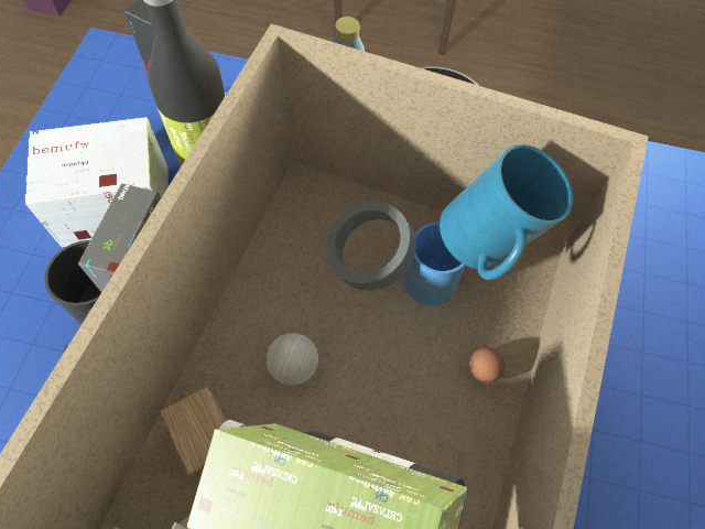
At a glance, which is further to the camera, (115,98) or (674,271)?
(115,98)

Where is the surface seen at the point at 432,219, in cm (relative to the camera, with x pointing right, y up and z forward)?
(10.4, 5.8, 79.9)

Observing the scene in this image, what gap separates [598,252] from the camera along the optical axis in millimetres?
574

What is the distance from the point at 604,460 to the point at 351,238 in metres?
0.388

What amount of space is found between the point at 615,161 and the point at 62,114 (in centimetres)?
72.4

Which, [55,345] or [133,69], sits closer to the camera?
[55,345]

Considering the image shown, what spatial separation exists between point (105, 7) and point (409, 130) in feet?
6.693

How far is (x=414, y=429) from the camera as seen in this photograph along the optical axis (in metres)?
0.676

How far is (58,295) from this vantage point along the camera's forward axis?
2.229 feet

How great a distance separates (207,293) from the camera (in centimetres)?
69.8

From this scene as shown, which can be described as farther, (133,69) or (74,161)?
(133,69)

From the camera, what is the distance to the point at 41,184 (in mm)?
699

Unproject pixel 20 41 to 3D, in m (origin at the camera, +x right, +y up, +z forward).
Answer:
(-1.170, 0.787, 2.214)

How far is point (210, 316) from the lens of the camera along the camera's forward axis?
733 millimetres

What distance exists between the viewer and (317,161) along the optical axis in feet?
2.671

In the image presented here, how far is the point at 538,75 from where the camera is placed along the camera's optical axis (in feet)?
7.182

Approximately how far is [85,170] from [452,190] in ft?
1.408

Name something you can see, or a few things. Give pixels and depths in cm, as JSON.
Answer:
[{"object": "mug", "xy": [426, 279], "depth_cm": 68.5}, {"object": "box", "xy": [314, 486], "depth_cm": 39.9}]
